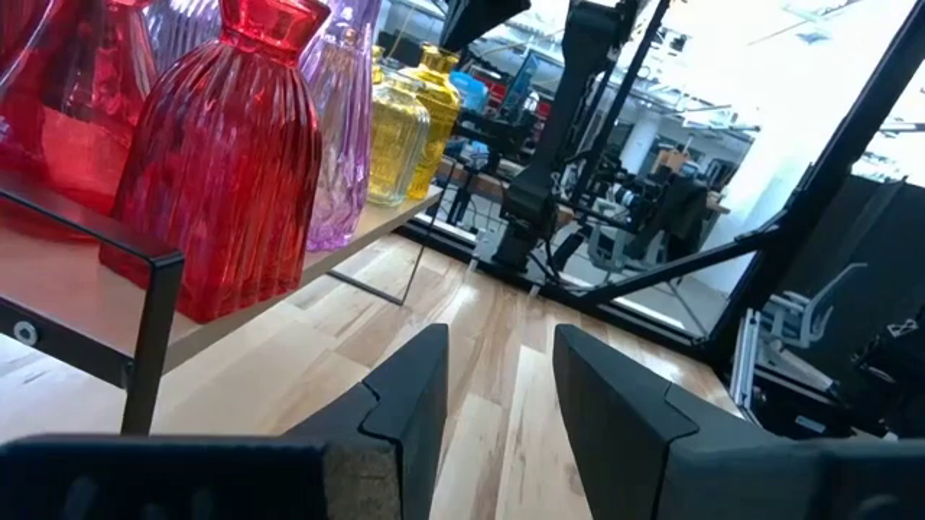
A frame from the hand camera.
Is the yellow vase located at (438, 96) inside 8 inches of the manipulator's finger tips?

no

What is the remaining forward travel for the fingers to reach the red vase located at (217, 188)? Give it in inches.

The red vase located at (217, 188): 2.2 inches.

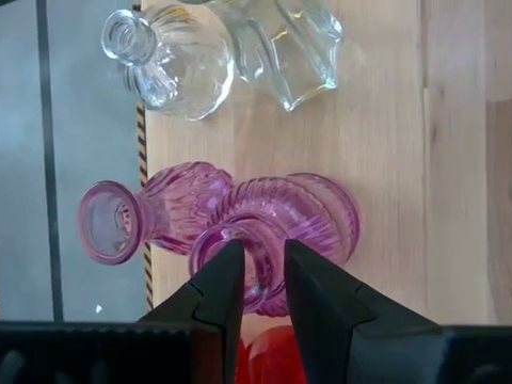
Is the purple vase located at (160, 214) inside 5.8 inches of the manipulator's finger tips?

yes

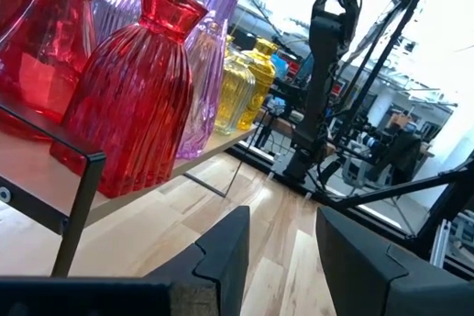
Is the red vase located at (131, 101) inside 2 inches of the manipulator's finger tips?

no

